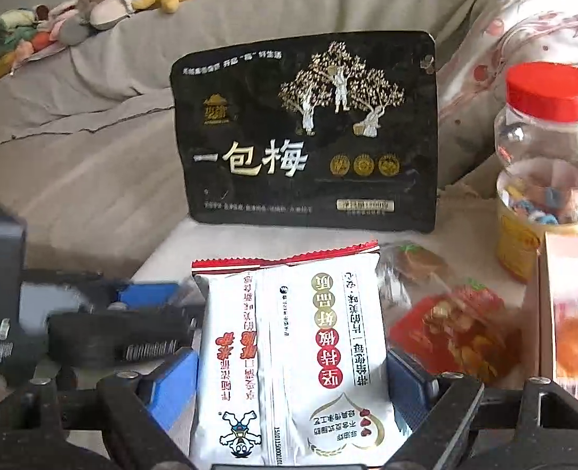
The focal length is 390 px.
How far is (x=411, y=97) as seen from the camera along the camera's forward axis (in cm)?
28.5

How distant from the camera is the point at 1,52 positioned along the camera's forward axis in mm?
1207

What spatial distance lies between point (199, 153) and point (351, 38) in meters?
0.17

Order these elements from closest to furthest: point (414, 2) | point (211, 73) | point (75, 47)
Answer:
point (211, 73)
point (414, 2)
point (75, 47)

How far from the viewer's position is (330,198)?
32.9 centimetres

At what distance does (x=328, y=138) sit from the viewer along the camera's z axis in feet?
1.04

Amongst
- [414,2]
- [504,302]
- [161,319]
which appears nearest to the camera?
[161,319]

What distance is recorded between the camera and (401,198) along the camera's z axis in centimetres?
30.9

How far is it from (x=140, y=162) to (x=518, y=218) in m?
0.68

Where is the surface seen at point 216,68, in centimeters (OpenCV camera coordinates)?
(-6.3, -14.7, 32.5)

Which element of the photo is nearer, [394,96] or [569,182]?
[569,182]

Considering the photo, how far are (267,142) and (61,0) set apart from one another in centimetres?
154.2

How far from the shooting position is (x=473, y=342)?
8.42 inches

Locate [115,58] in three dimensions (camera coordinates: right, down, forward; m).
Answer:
(-0.532, -0.552, 1.068)

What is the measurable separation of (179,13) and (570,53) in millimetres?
968

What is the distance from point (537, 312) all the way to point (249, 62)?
0.28 m

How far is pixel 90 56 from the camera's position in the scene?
3.567ft

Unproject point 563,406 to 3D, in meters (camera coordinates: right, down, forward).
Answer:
(0.061, 0.037, 0.067)

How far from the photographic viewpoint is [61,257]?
25.04 inches

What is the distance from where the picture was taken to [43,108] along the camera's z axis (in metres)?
1.29

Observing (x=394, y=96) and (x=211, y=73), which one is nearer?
(x=394, y=96)

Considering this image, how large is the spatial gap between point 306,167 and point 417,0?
646 mm

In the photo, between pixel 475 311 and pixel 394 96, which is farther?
pixel 394 96
